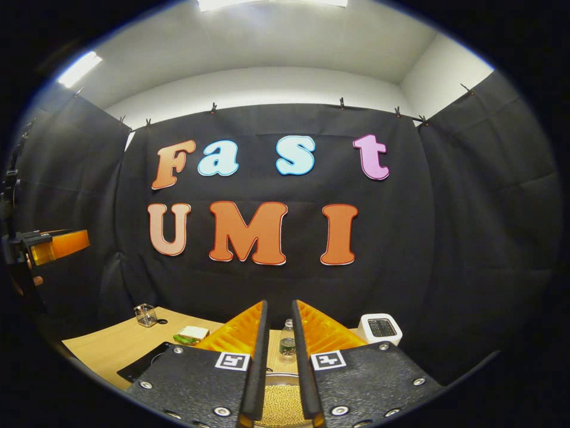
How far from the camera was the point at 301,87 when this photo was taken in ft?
3.797

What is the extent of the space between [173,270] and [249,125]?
0.982 meters

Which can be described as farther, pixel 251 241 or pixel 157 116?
pixel 157 116

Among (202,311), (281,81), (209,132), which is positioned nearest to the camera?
(202,311)

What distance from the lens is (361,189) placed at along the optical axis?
2.859 ft

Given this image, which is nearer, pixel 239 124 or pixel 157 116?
pixel 239 124

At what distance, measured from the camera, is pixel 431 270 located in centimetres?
75.0

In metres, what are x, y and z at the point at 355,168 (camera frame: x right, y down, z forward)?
(0.354, -0.259, 0.884)

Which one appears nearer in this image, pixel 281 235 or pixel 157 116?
pixel 281 235

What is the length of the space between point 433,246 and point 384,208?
393mm

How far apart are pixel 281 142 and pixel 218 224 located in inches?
22.21

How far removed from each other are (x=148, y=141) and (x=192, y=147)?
1.295 ft

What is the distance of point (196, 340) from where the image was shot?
1.654ft

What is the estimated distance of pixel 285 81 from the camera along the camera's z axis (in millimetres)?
1175

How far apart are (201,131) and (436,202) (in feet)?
4.653

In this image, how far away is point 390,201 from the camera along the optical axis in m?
0.857

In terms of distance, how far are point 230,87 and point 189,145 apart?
817mm

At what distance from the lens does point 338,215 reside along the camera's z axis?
859 millimetres

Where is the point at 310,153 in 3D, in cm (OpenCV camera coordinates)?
(13.1, -34.1, 90.1)

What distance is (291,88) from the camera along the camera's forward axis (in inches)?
45.64

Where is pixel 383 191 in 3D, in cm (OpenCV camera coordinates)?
(49.8, -13.0, 86.6)

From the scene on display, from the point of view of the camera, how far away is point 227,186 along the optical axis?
88.5 cm

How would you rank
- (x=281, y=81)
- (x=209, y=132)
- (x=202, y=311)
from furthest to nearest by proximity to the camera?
(x=281, y=81) → (x=209, y=132) → (x=202, y=311)
